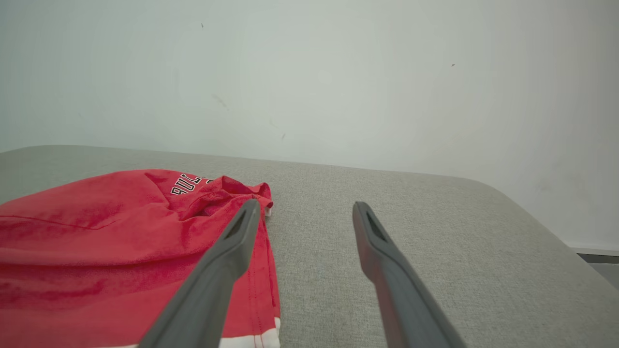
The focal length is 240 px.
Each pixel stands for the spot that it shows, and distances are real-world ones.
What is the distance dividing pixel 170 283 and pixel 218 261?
0.153 meters

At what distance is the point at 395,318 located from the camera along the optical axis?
0.200ft

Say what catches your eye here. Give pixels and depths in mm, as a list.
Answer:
- garment [111,246]: 194 mm

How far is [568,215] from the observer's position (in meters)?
0.645

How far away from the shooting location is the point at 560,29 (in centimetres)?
45.3

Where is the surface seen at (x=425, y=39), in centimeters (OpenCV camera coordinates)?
(24.6, -27.5, 48.9)

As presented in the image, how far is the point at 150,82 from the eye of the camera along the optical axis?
1.914ft

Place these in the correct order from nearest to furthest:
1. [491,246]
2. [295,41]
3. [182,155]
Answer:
[491,246], [182,155], [295,41]

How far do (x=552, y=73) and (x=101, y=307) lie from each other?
81.8 centimetres

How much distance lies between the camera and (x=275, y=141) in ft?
2.040

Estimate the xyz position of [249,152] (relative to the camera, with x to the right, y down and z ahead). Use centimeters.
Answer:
(-15.5, -5.2, 64.2)

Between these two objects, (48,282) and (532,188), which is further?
(532,188)

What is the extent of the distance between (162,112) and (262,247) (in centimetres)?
56.0

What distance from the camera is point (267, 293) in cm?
19.1

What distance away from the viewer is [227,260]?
0.251ft

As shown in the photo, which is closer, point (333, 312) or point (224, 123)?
point (333, 312)

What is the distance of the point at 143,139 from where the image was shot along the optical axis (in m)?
0.655

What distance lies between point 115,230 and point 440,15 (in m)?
0.628
